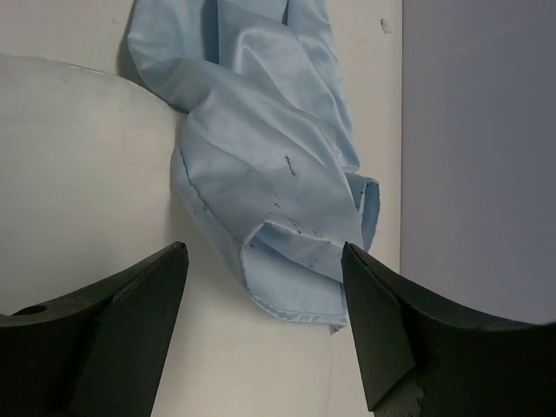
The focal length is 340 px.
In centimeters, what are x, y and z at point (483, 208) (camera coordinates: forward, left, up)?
(50.8, -30.9, 0.7)

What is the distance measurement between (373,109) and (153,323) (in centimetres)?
57.0

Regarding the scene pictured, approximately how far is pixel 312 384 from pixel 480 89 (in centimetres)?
50.9

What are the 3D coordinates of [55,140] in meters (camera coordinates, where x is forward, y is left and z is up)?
(0.197, 0.131, 0.043)

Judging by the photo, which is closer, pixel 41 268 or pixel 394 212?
pixel 41 268

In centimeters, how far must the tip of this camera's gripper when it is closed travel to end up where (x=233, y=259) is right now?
3.7

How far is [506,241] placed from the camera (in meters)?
0.479

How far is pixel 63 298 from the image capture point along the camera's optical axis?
0.282ft

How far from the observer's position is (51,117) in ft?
0.654

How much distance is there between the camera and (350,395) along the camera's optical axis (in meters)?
0.525

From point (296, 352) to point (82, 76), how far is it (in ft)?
0.816

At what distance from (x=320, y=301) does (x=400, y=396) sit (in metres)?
0.169

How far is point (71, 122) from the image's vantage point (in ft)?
0.664

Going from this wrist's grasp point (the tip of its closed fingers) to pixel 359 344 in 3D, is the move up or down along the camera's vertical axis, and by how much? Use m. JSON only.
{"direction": "down", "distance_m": 0.030}

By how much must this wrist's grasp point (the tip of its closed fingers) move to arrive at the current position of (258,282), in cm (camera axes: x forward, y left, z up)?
(6.5, 0.6, -2.7)

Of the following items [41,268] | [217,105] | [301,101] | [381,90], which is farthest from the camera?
[381,90]

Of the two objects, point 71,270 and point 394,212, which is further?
point 394,212

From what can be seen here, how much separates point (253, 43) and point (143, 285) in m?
0.356

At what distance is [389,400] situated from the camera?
0.288 ft

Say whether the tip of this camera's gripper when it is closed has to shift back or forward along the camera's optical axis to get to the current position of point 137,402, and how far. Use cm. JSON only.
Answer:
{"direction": "back", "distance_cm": 5.1}

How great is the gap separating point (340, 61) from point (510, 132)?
276 millimetres

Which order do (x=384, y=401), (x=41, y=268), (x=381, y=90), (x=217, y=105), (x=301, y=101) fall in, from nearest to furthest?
1. (x=384, y=401)
2. (x=41, y=268)
3. (x=217, y=105)
4. (x=301, y=101)
5. (x=381, y=90)

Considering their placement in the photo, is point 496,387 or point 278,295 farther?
point 278,295

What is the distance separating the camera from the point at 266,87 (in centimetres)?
39.4

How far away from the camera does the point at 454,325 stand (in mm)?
61

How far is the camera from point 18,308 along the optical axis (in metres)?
0.184

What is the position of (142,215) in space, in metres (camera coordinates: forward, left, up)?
(0.210, 0.084, -0.001)
